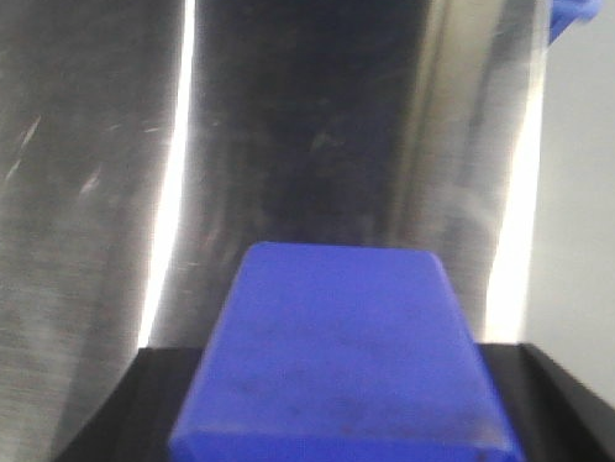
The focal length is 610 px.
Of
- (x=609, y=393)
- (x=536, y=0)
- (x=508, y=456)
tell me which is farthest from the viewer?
(x=609, y=393)

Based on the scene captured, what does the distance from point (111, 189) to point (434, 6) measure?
17.4 cm

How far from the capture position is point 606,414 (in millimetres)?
87

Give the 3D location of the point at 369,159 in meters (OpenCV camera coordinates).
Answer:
(0.027, -0.031, 0.268)

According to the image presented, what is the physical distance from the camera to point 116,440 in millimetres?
88

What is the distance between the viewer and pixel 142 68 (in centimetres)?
28.4

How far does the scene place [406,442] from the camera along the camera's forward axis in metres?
0.07

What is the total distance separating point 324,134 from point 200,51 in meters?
0.07

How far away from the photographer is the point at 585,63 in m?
1.15

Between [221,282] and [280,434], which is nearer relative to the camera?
[280,434]

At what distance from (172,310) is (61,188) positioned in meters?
0.07

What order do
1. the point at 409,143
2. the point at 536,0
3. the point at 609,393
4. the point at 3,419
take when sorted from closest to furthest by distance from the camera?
the point at 3,419 → the point at 409,143 → the point at 536,0 → the point at 609,393

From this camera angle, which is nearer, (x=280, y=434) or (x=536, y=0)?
(x=280, y=434)

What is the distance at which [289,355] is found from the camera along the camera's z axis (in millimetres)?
88

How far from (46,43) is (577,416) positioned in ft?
0.92

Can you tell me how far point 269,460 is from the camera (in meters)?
0.07

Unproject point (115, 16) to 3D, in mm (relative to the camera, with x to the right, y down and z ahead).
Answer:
(-91, -102, 294)

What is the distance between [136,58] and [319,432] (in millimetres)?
251

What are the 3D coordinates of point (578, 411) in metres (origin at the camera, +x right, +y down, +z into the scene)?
(0.039, 0.026, 0.087)

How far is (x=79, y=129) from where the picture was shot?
0.27 m

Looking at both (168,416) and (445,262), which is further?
(445,262)

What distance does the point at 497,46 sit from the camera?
28.6cm

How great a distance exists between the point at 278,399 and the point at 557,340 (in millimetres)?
1052
